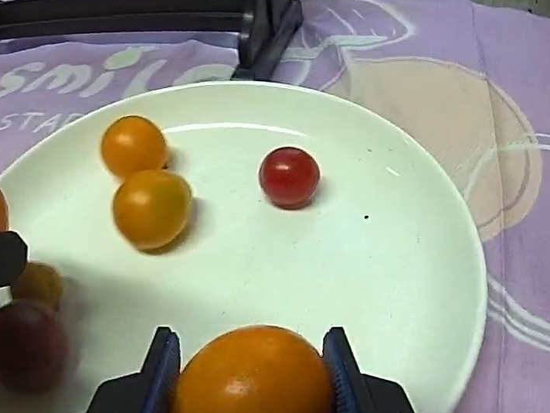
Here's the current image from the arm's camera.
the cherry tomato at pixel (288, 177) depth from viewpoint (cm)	23.5
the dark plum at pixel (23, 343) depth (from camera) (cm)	16.8
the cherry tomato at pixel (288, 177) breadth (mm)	31
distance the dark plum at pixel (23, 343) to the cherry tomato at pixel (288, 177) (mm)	145
